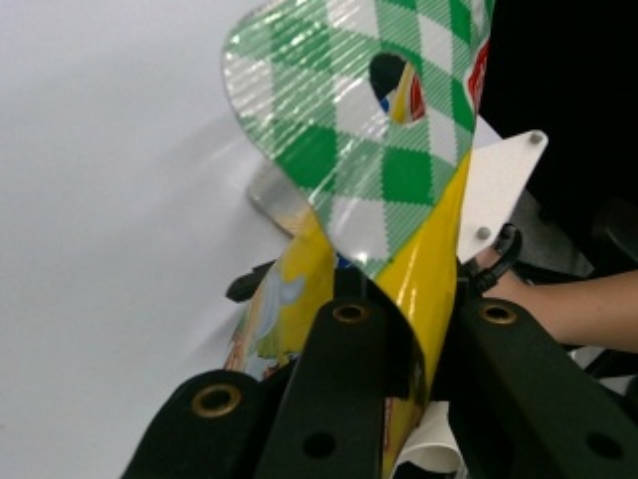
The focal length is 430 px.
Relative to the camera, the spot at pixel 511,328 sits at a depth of 0.070 meters.
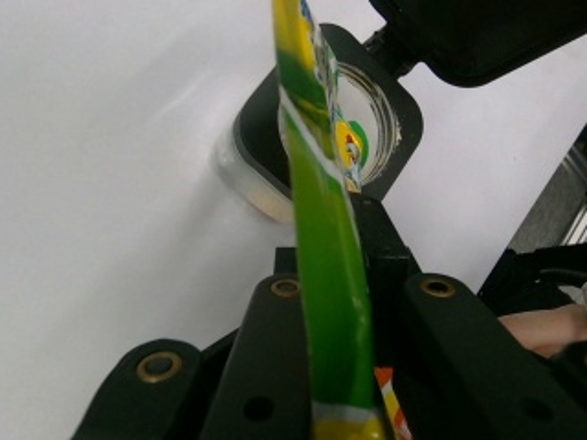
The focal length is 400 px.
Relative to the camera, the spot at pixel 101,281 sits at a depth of 0.216 meters.
